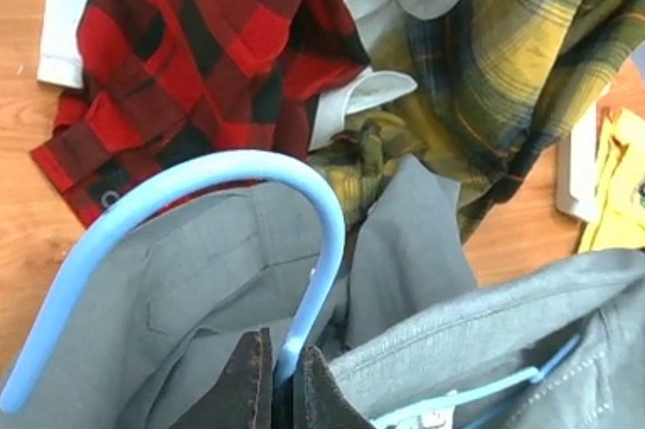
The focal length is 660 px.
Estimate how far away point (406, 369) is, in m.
0.197
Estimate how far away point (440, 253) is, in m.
0.423
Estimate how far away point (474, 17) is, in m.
0.384
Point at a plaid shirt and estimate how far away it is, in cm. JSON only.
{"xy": [218, 26], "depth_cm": 31.7}
